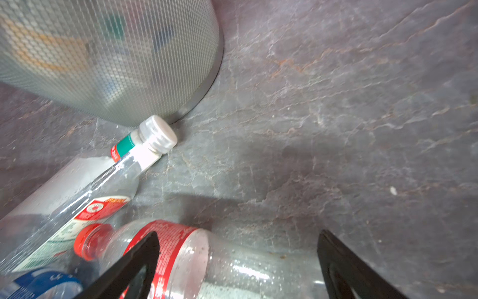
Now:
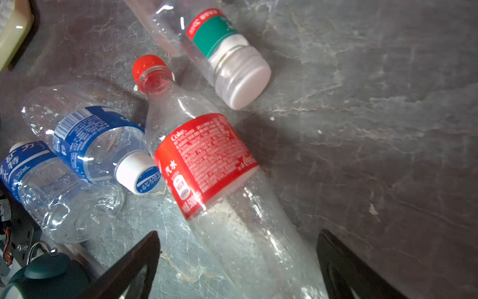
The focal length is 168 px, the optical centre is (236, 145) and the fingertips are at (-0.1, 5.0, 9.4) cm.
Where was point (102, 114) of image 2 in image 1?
[30, 282]
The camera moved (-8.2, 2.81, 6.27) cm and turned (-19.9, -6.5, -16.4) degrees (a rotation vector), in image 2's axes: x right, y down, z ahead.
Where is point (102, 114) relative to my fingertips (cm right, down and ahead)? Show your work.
Same point in image 1: (30, 282)
Lens distortion: small, but non-square pixels can throw off triangulation
Depth ≈ 15.3 cm
Right of the camera ≈ -12.2 cm
Down from the camera ≈ -2.6 cm
From the fingertips = (right, down, depth) − fingertips = (-12.2, -2.6, 15.3) − (-0.1, 5.0, 9.4) = (-12.1, -7.6, 5.9) cm
Would the fingertips close on that exact spot? no
